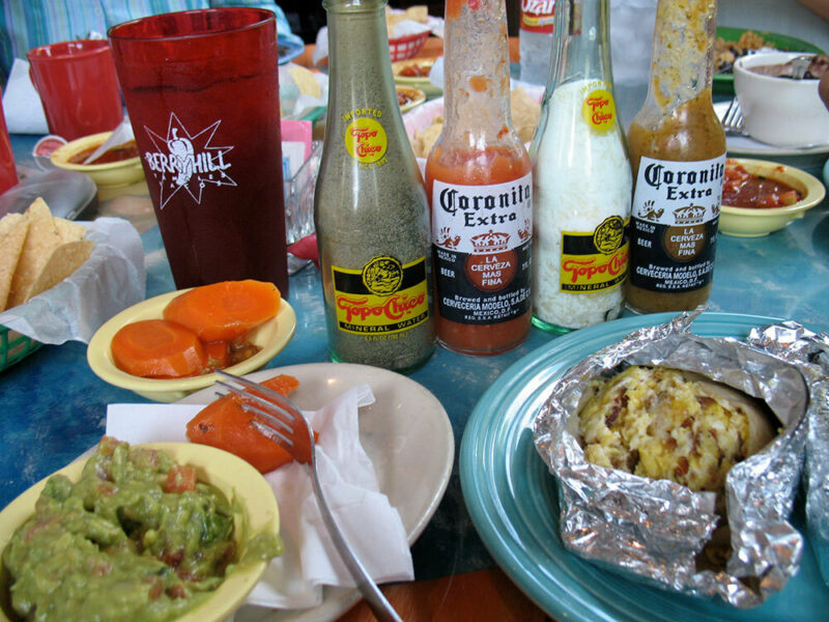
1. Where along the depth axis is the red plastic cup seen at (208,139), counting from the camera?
approx. 21.4 inches
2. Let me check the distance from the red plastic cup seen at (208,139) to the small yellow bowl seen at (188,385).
approx. 5.5 inches
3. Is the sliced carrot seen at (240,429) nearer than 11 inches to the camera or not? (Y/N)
N
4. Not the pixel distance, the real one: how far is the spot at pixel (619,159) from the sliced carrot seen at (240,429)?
approx. 9.7 inches
